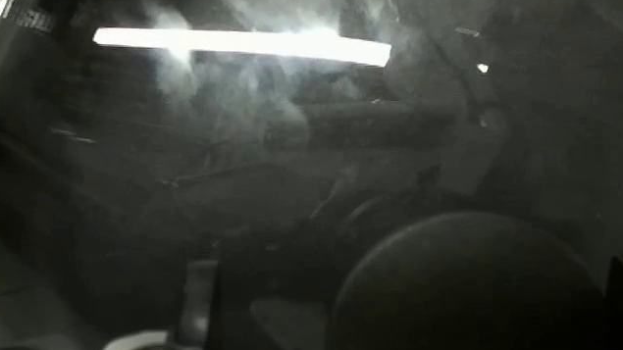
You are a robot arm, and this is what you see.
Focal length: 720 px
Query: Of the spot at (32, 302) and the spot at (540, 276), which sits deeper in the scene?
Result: The spot at (32, 302).
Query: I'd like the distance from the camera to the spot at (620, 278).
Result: 154 mm.
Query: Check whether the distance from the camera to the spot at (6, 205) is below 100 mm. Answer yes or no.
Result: No.
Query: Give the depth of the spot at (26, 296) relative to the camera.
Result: 224 mm.
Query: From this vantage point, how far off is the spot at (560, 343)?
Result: 150 mm.
